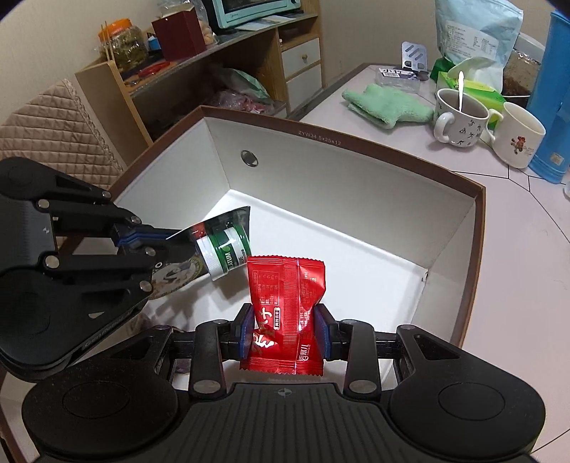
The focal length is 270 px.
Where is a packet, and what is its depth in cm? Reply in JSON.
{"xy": [285, 286], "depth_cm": 14.7}
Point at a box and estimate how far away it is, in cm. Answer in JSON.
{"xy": [394, 225], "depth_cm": 20.4}
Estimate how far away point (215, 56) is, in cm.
88.2
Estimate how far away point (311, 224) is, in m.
0.267
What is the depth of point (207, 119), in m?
0.219
